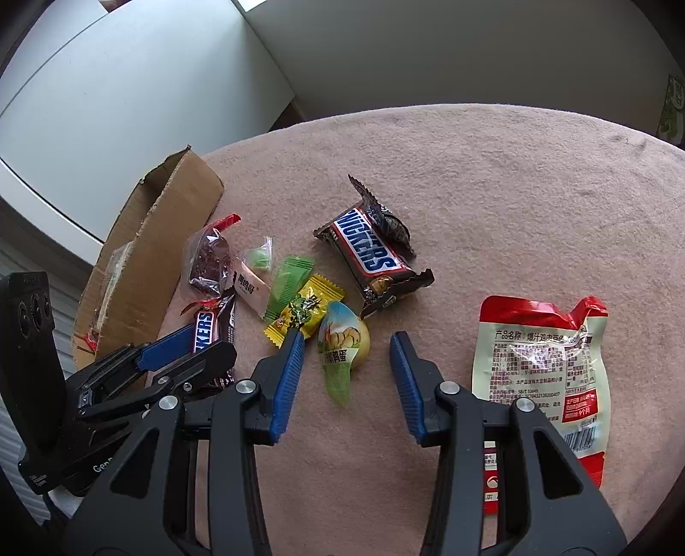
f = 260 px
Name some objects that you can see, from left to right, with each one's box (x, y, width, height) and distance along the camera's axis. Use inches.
- brown cardboard box: [72, 146, 151, 223]; 8.0 in
- green candy packet: [244, 236, 29, 36]; 6.8 in
- green candy packet: [263, 255, 51, 69]; 6.5 in
- yellow candy wrapper: [264, 274, 81, 73]; 5.6 in
- Snickers candy bar: [314, 201, 120, 118]; 4.7 in

